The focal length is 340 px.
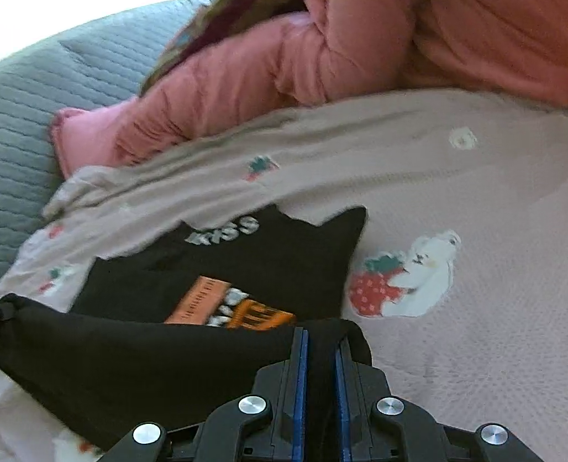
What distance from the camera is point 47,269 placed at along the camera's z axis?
55.5cm

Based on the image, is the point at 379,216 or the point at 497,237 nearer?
the point at 497,237

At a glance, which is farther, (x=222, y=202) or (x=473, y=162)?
(x=222, y=202)

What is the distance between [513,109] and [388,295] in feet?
1.090

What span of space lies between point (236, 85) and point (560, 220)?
531mm

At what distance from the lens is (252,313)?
255 mm

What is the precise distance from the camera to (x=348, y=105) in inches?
19.20

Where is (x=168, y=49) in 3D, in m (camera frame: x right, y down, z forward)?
(-0.296, -0.451, 0.723)

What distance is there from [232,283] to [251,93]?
0.387m

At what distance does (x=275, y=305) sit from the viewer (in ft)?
0.848

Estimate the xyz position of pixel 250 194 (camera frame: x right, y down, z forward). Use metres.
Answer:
(-0.043, -0.047, 0.430)

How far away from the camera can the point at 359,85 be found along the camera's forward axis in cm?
47.5

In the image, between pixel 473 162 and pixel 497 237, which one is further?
pixel 473 162

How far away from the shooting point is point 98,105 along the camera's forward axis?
101.7cm

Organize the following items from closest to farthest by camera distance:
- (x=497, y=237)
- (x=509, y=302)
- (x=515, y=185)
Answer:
(x=509, y=302)
(x=497, y=237)
(x=515, y=185)

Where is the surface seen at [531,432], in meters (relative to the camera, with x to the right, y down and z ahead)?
(0.127, 0.104, 0.117)

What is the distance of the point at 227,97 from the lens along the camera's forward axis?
0.575 metres

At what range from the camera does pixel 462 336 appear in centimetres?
18.8

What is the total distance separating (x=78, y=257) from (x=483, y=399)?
62.1cm

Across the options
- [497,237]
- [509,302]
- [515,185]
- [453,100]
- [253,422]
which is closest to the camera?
[253,422]

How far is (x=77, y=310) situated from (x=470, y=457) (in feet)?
1.486

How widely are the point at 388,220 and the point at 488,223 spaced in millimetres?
95

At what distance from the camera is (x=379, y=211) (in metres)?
0.323
